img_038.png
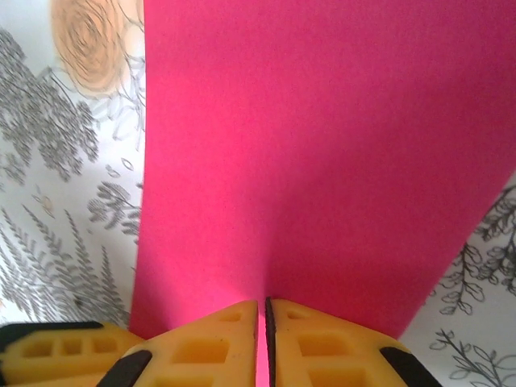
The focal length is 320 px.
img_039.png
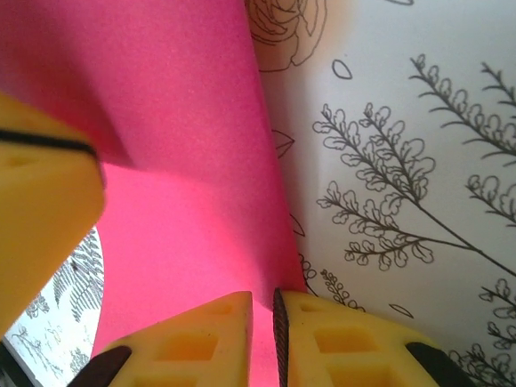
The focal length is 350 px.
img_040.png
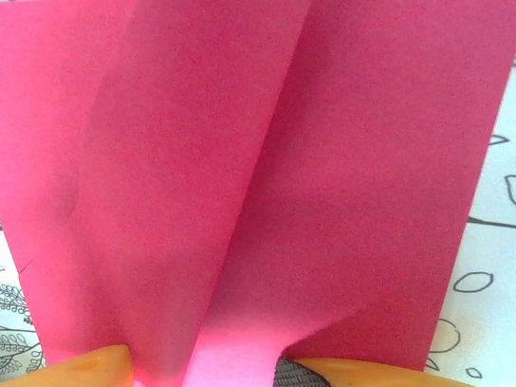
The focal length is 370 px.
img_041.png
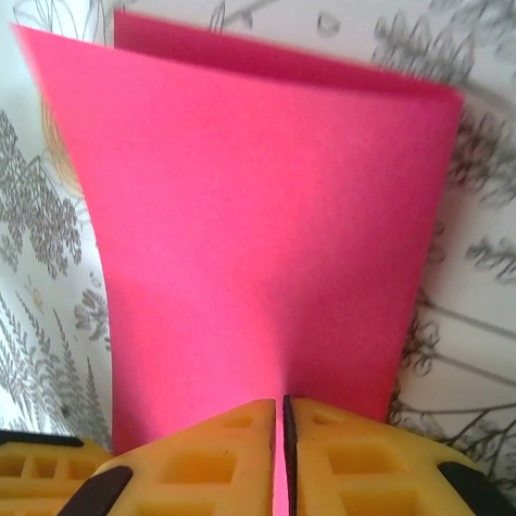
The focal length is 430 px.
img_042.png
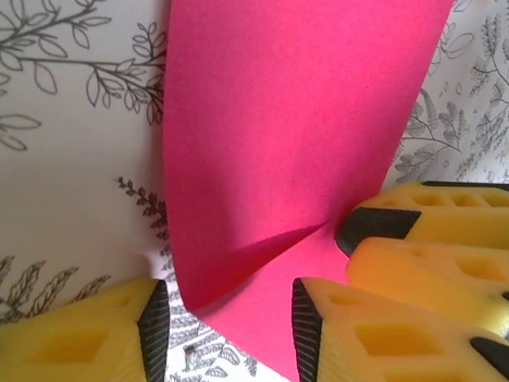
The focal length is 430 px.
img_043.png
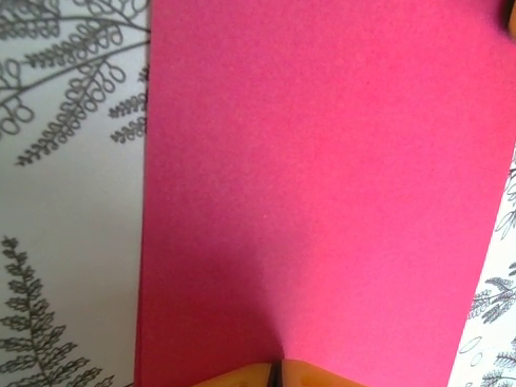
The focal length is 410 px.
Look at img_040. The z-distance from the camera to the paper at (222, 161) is 6.7 cm.
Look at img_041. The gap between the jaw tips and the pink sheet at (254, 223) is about 4.3 cm.
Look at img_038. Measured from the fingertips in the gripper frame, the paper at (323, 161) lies 1.5 cm to the right, 4.5 cm up and 0.7 cm forward.
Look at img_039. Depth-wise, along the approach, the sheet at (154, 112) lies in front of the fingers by 1.3 cm.
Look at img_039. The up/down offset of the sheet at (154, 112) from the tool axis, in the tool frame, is 4.9 cm up.
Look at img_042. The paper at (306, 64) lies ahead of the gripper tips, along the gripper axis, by 2.7 cm.
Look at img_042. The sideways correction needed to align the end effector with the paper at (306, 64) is 1.8 cm to the right.
